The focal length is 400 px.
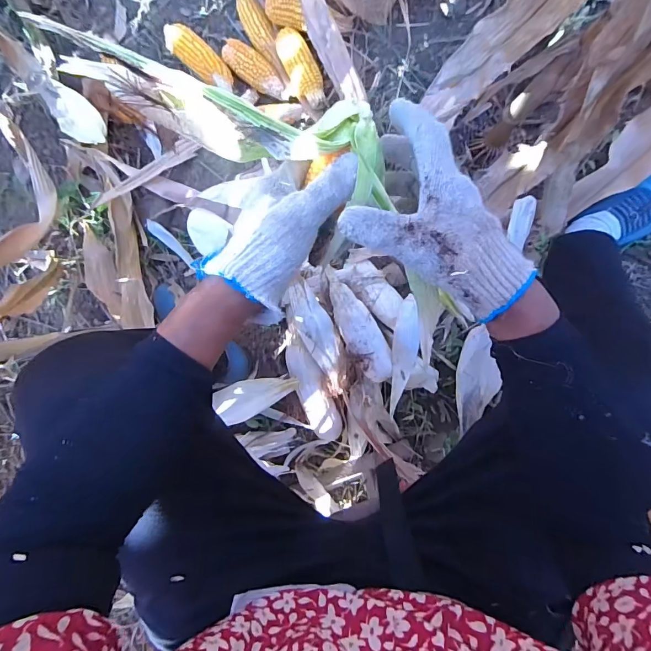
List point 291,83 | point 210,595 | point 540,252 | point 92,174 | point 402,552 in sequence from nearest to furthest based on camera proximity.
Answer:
point 210,595, point 402,552, point 540,252, point 291,83, point 92,174

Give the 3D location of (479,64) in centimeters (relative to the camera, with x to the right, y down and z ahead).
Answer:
(17.0, -28.8, 43.7)

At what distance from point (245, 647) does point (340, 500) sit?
1.549 ft

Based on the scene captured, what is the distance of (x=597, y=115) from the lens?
462mm

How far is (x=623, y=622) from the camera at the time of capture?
0.765ft

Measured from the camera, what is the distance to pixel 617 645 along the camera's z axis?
229 millimetres

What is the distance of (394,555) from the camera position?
421 mm

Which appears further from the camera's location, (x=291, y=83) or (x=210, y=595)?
(x=291, y=83)

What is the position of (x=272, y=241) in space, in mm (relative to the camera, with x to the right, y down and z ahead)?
(-37, -60, 282)

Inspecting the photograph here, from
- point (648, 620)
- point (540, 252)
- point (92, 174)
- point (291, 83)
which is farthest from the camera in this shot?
point (92, 174)

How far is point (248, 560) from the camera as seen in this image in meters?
0.404

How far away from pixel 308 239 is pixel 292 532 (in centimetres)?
32.3

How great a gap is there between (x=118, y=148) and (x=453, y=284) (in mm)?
774

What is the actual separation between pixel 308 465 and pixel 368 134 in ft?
1.921

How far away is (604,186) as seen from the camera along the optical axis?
1.971ft

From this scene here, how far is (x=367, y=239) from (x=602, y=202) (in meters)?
0.529

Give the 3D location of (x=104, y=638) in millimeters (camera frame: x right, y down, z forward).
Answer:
(-121, 171, 217)

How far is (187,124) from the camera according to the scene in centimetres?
30.3

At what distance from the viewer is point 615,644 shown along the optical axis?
0.230 m

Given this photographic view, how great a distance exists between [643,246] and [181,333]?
2.348 feet

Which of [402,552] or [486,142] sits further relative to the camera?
[486,142]

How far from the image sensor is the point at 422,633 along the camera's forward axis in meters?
0.261

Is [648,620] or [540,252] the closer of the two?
[648,620]
